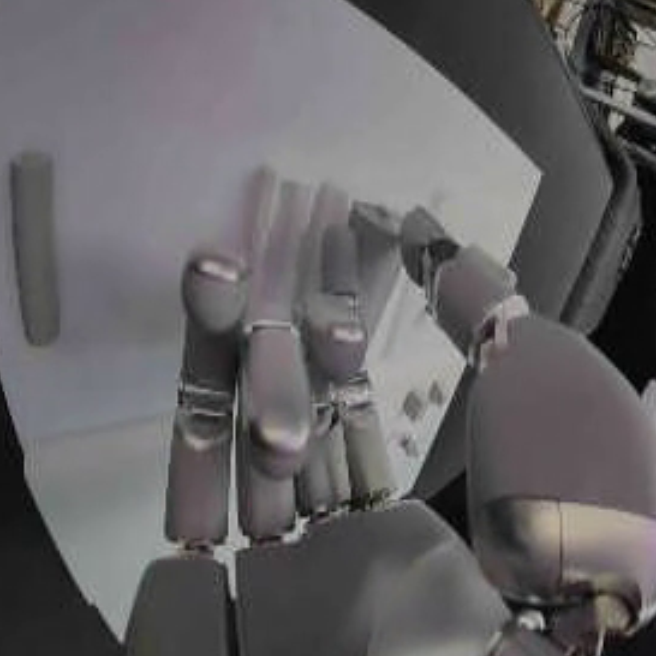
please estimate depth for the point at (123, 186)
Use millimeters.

108 mm

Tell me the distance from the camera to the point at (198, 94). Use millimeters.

107 mm

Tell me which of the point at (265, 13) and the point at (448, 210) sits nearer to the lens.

the point at (265, 13)

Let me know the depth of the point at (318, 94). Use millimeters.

130 mm

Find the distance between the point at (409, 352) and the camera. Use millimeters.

256 mm

